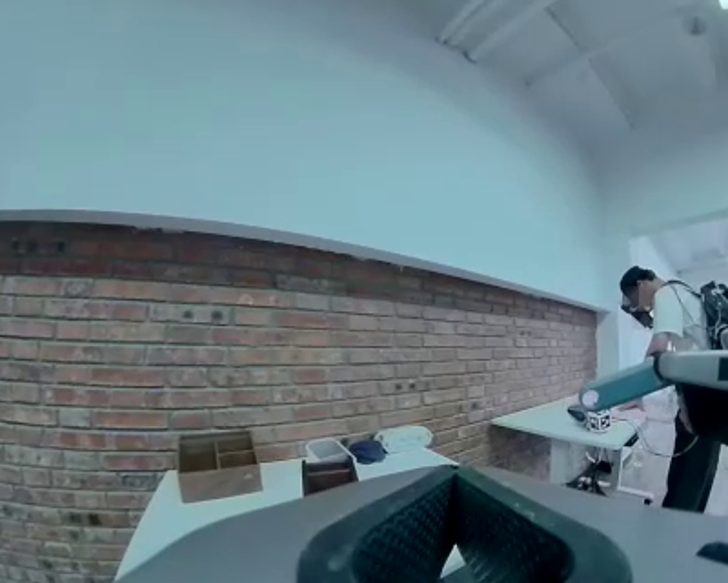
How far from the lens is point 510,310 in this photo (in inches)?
49.55

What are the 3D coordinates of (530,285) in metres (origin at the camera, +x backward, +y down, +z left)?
(-1.176, -0.053, -0.797)

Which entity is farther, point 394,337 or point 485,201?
point 485,201

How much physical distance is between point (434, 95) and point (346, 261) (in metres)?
0.881

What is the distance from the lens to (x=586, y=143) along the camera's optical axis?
192.1 cm

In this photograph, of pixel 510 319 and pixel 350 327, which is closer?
pixel 350 327

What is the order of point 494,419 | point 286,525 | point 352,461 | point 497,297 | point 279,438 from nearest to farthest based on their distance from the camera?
1. point 286,525
2. point 352,461
3. point 279,438
4. point 494,419
5. point 497,297

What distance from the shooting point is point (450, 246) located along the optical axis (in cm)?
101.0

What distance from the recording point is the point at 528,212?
127.8cm

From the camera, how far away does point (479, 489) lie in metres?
0.076

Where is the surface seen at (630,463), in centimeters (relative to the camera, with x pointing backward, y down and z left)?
(-129.9, 142.6, -217.0)

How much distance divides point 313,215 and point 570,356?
1.735 meters

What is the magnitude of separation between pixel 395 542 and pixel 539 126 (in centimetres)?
225.0

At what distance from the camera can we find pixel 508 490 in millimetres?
72

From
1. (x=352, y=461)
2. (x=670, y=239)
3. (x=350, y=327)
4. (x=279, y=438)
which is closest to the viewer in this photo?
(x=352, y=461)

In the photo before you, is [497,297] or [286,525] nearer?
[286,525]

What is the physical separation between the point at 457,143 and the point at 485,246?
19.49 inches

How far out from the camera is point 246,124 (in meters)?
0.787

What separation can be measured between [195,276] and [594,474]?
8.780ft

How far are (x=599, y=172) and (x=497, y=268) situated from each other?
1938 mm

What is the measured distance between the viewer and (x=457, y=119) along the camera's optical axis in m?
1.173

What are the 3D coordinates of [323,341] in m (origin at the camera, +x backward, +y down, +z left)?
(-0.895, 0.158, 0.134)

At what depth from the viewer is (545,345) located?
4.395 feet
